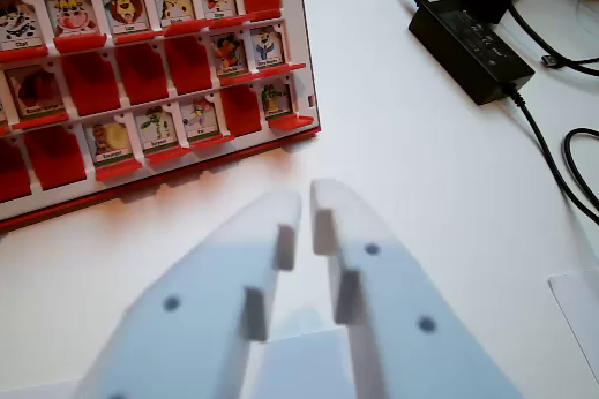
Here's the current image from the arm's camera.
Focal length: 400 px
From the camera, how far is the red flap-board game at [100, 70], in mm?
Around 250mm.

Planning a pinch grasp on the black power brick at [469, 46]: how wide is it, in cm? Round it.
I'd say 6cm.

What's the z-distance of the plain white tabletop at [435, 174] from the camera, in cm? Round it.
That's 33cm.

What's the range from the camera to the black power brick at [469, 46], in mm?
Roughly 387mm from the viewpoint.

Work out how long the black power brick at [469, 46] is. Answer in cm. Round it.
I make the black power brick at [469, 46] about 12cm.

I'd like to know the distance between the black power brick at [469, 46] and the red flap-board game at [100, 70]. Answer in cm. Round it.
Estimated: 33cm.

